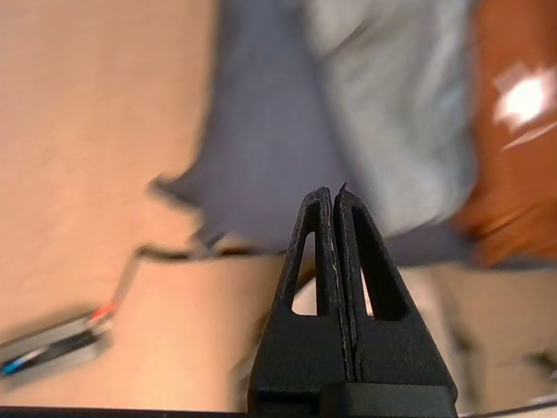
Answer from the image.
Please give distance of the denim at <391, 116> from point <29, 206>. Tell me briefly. Straight line: 1057 millimeters.
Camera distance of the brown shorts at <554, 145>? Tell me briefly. Roughly 471 millimeters from the viewpoint.
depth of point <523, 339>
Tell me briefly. Roughly 1191 millimeters.
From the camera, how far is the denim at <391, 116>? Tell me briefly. I'd say 439 millimeters.
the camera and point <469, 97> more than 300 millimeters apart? Yes.
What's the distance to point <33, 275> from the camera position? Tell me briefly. Estimated at 1074 millimeters.
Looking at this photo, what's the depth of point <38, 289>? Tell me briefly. Close to 1075 millimeters.
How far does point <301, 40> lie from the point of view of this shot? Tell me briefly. Close to 475 millimeters.
